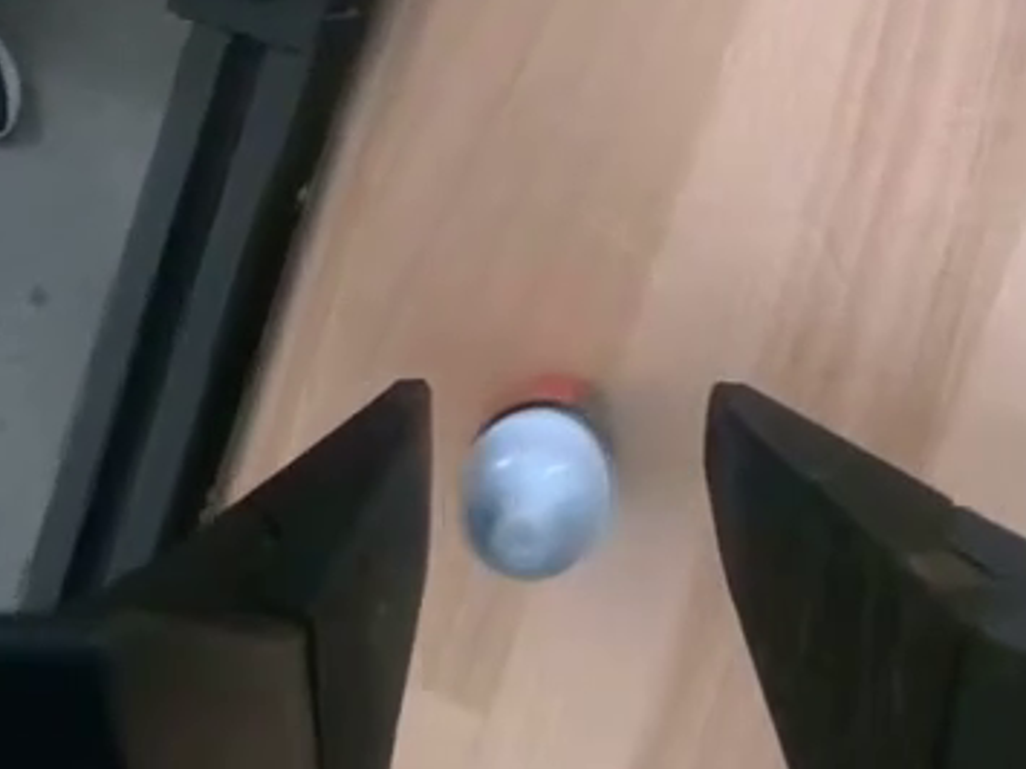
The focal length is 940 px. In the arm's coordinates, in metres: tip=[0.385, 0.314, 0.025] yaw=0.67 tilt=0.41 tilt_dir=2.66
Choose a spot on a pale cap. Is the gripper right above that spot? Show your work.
Pale cap: at (536, 487)
Going straight down, the gripper lands at: (582, 447)
Offset right in the image: about -0.005 m
Offset up in the image: about -0.003 m
Image right, in the arm's axes = (cos(yaw), sin(yaw)) = (cos(0.67), sin(0.67)) = (0.784, 0.621)
Image up, in the arm's axes = (-sin(yaw), cos(yaw)) = (-0.621, 0.784)
Move = offset right * image right + offset up * image up = -0.005 * (0.784, 0.621) + (-0.003) * (-0.621, 0.784) = (-0.002, -0.005) m
Goal = tip + move = (0.385, 0.314) + (-0.002, -0.005) = (0.383, 0.309) m
Length of the move = sqrt((-0.002)^2 + (-0.005)^2) = 0.005 m
Lined up (within 0.02 m)? 0.005 < 0.02, so yes
